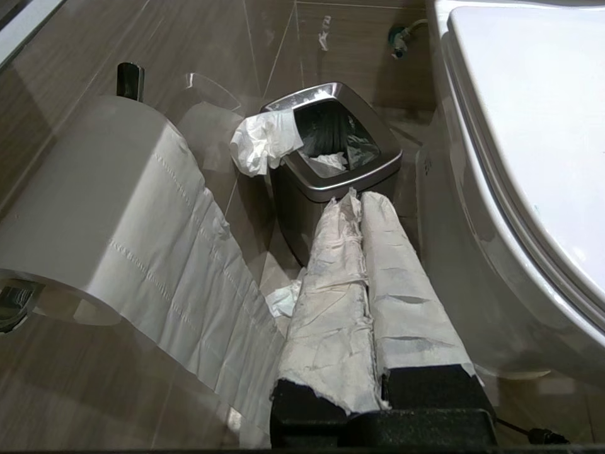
- Need depth of the wall-mounted paper roll seen at (x=89, y=208) from the camera.
- approx. 17.9 centimeters
- Is the spot at pixel (x=137, y=408) less than 79 centimeters from the camera?
- yes
- Is the spot at pixel (x=418, y=87) nearer the camera than the spot at pixel (x=41, y=207), or is it the reverse?
- the spot at pixel (x=41, y=207)
- Could you estimate how far the spot at pixel (x=571, y=34) is from the camera?
- approx. 49.9 centimeters
- Nearer to camera: the spot at pixel (x=338, y=173), or the spot at pixel (x=187, y=162)?
- the spot at pixel (x=187, y=162)
- Kindly provide the distance between the spot at pixel (x=338, y=173) and the wall-mounted paper roll seen at (x=89, y=208).
- approx. 54.0 centimeters
- How distant is the spot at pixel (x=137, y=408) from the spot at pixel (x=418, y=87)?
- approx. 98.4 centimeters
- Report the point-to-point distance between the spot at pixel (x=41, y=207) and the spot at pixel (x=187, y=162).
- approx. 8.4 centimeters
